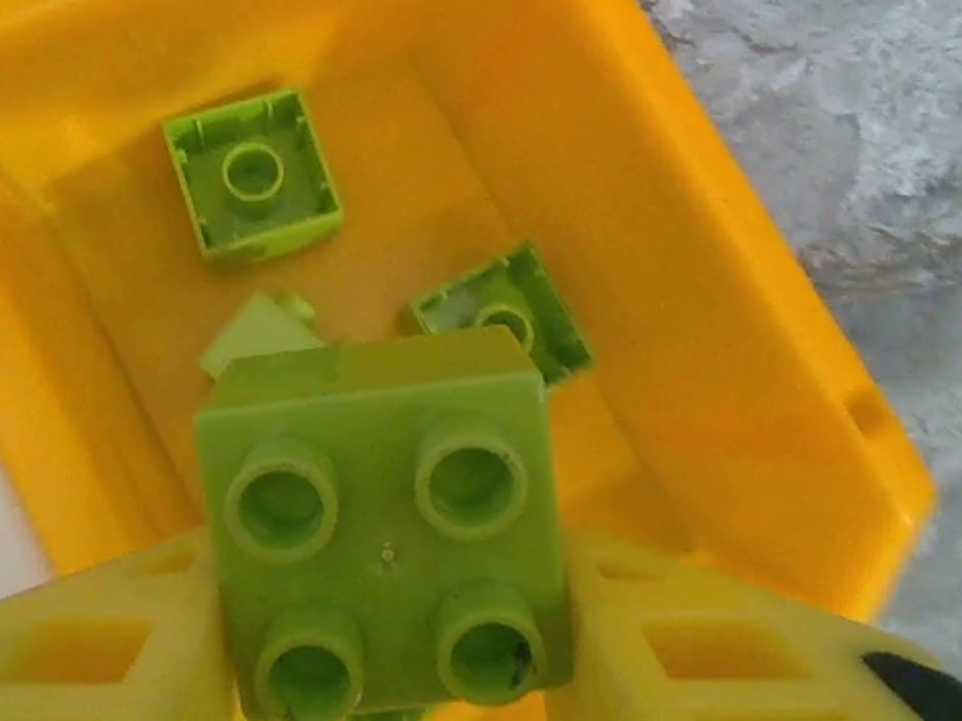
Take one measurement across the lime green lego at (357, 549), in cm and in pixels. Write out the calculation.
Physical size ≈ 3.2 cm
Edges: (217, 567), (558, 525)
Size in pixels = sqrt((558 - 217)^2 + (567 - 525)^2) = 344 px
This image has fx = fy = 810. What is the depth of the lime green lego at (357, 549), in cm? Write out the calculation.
Depth = focal length * physical size / size in pixels = 810 * 3.2 / 344 = 7.5 cm
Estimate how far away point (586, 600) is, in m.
0.072
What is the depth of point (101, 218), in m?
0.189
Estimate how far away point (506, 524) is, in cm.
7.2
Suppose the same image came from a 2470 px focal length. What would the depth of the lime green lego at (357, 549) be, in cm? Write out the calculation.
Depth = focal length * physical size / size in pixels = 2470 * 3.2 / 344 = 23.0 cm
